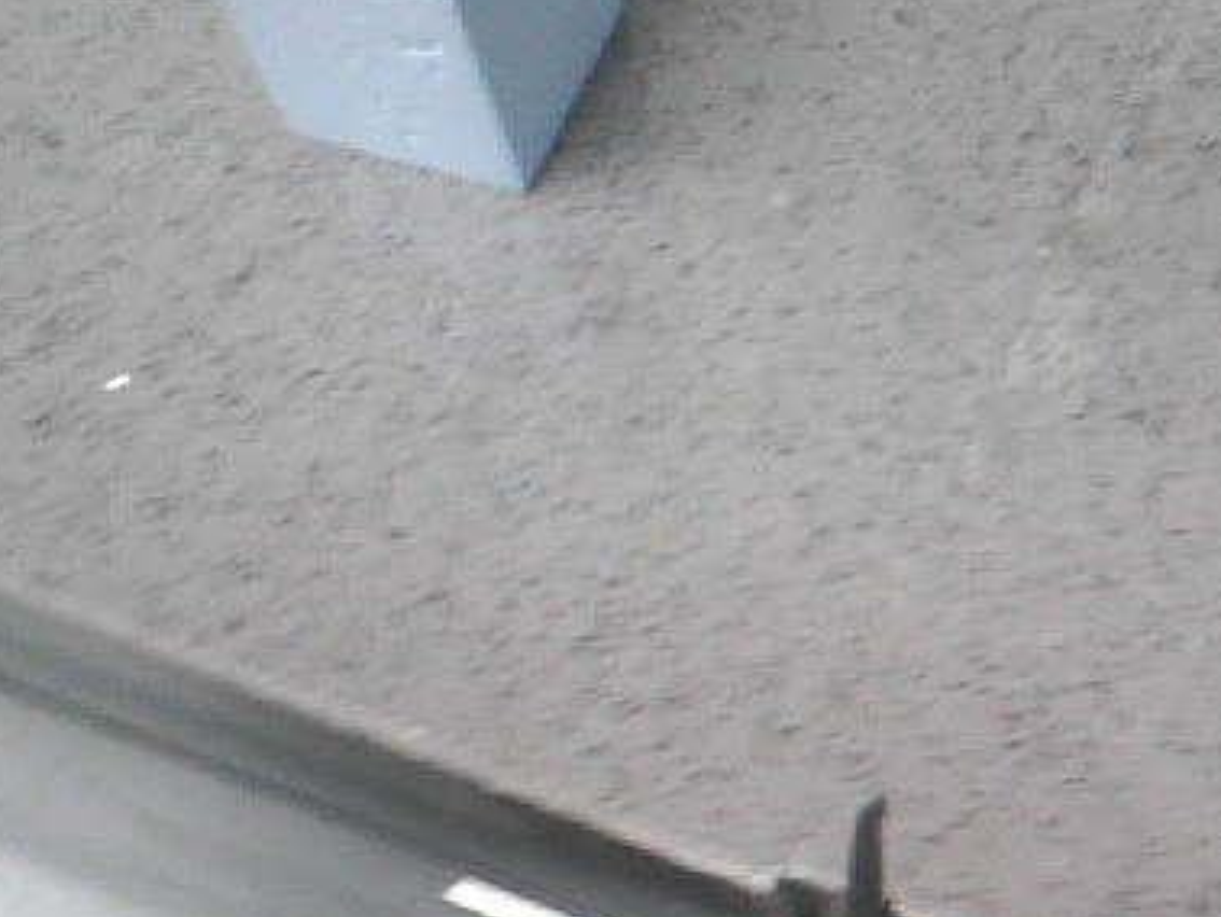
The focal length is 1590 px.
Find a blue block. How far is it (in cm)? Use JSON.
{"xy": [427, 20], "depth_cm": 31.4}
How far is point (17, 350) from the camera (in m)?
0.350
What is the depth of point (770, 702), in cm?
30.3
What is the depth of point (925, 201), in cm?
34.9
